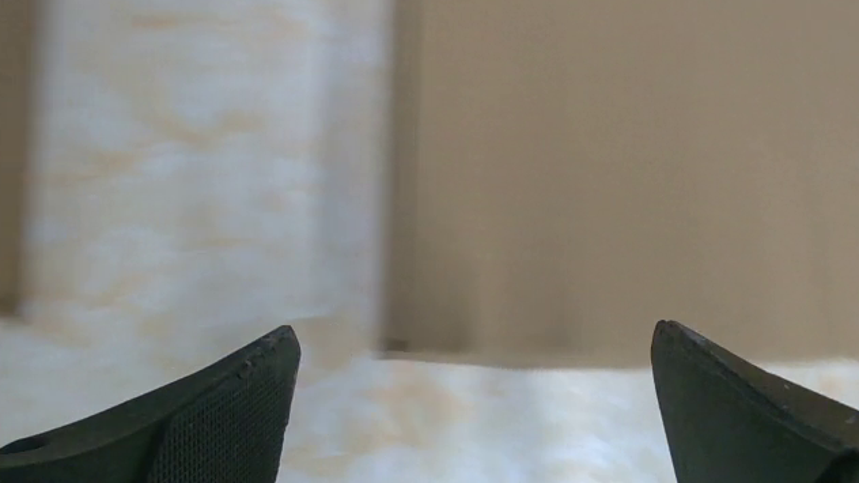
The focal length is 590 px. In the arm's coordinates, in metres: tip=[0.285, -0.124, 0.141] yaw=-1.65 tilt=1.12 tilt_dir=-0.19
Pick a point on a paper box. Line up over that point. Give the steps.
Paper box: pixel (668, 165)
Where the gripper would land: (435, 356)
Offset right in the picture ~ 0.095 m
Offset up in the picture ~ 0.080 m
Picture right, in the arm's axes = (cos(yaw), sin(yaw)) = (cos(-1.65), sin(-1.65)) = (-0.079, -0.997)
Picture up, in the arm's axes = (-sin(yaw), cos(yaw)) = (0.997, -0.079)
Move = offset right * picture right + offset up * picture up = 0.095 * (-0.079, -0.997) + 0.080 * (0.997, -0.079) = (0.072, -0.101) m
Goal = tip + move = (0.285, -0.124) + (0.072, -0.101) = (0.357, -0.225) m
Length of the move = sqrt(0.072**2 + (-0.101)**2) = 0.124 m
Lined up to begin with (within 0.02 m)? 0.124 >= 0.02, so no
